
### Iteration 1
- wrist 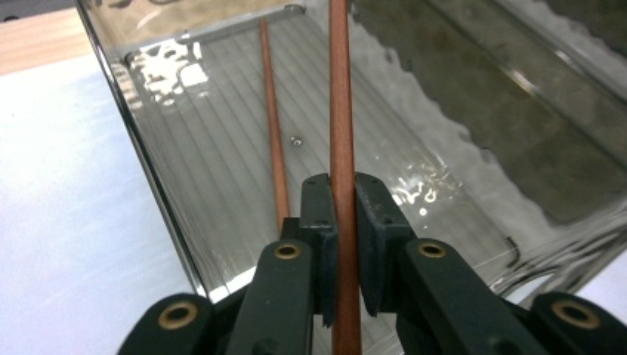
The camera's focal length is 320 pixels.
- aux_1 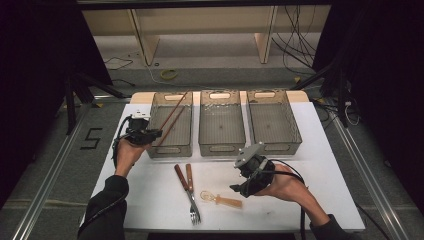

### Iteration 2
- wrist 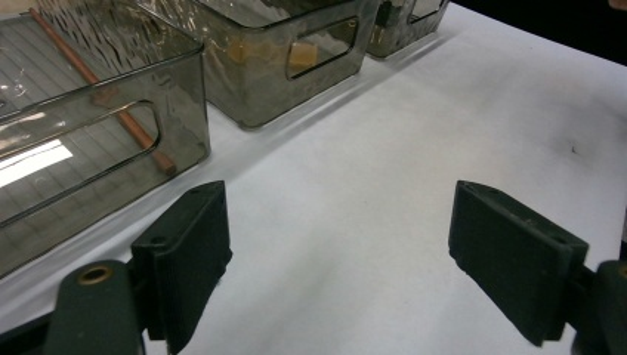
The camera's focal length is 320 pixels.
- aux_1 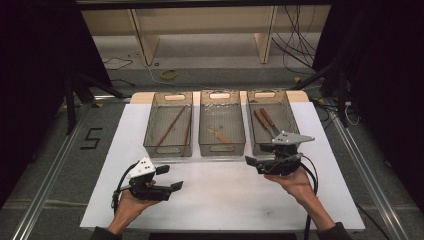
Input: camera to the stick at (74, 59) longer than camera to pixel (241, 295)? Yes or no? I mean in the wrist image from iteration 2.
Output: Yes.
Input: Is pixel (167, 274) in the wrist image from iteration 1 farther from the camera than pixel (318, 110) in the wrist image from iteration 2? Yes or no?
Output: No.
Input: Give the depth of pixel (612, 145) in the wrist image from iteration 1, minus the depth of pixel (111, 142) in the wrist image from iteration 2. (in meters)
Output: -0.061
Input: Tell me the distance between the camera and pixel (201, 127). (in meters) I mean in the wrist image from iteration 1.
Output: 0.204
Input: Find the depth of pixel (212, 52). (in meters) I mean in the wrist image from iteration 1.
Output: 0.240
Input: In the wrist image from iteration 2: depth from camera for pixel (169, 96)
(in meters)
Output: 0.158
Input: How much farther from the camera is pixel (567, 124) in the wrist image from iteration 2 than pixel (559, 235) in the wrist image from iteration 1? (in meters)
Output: 0.126
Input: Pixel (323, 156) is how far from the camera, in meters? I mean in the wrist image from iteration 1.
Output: 0.200
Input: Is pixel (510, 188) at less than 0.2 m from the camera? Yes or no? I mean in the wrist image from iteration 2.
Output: No.
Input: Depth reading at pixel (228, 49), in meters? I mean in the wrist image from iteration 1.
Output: 0.242
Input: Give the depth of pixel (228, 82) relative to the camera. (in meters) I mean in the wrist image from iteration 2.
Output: 0.216
